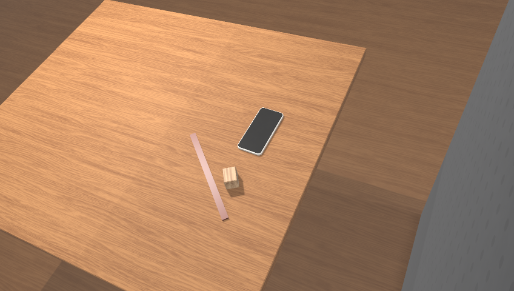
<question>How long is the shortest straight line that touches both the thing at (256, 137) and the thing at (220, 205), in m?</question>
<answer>0.092</answer>
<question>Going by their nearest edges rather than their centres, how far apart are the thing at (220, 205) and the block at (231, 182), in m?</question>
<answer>0.020</answer>
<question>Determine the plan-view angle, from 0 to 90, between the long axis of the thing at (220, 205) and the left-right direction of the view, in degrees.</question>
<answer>68</answer>
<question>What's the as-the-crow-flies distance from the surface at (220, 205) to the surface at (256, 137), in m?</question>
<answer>0.218</answer>
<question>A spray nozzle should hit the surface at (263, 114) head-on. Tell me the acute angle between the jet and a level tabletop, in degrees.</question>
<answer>90</answer>
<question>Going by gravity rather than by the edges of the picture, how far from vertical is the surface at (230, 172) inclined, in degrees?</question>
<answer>90</answer>
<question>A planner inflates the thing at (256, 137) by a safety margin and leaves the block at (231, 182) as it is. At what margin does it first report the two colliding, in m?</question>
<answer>0.069</answer>
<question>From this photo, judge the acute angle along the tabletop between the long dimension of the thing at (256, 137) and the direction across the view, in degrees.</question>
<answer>63</answer>
